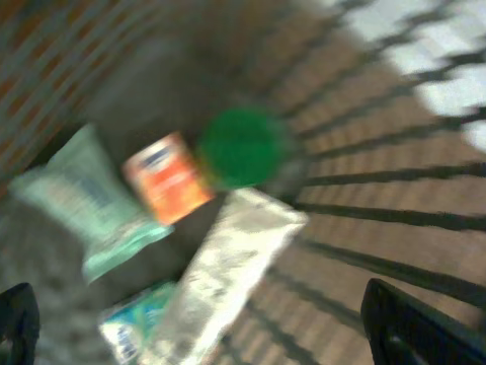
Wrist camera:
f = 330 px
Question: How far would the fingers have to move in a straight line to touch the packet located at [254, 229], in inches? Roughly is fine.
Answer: 9

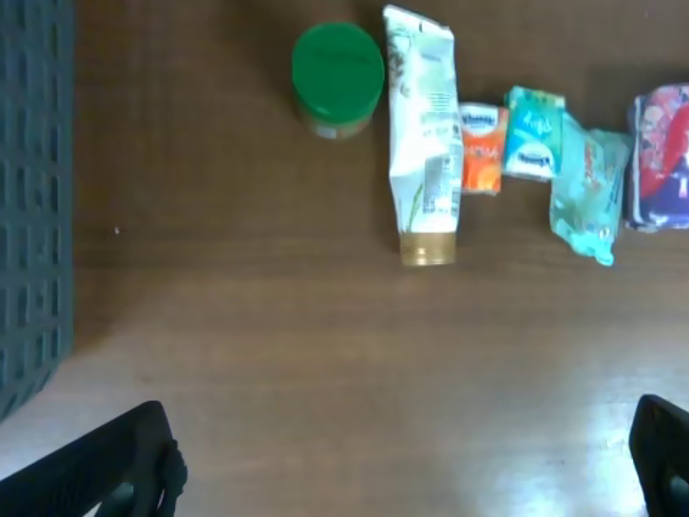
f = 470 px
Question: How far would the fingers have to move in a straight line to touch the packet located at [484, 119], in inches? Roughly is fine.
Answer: 14

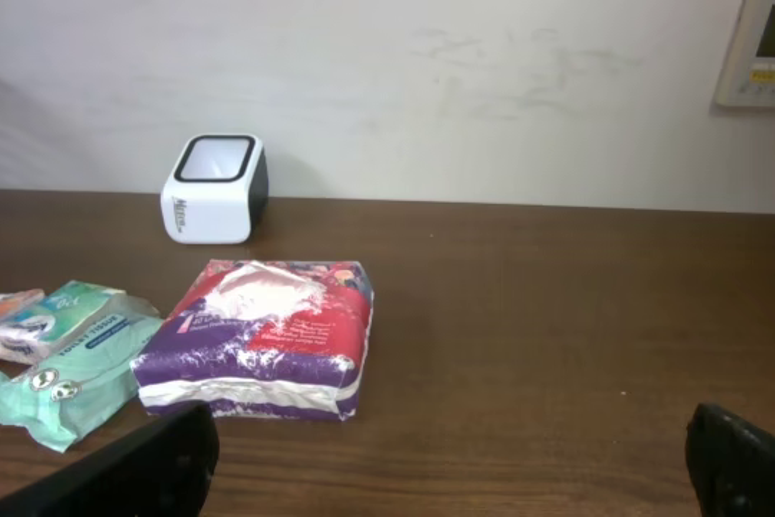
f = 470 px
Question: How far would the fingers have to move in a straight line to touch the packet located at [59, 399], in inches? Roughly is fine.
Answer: 11

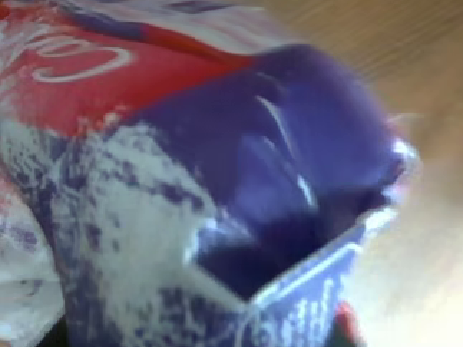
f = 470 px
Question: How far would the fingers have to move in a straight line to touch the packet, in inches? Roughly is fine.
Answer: 2

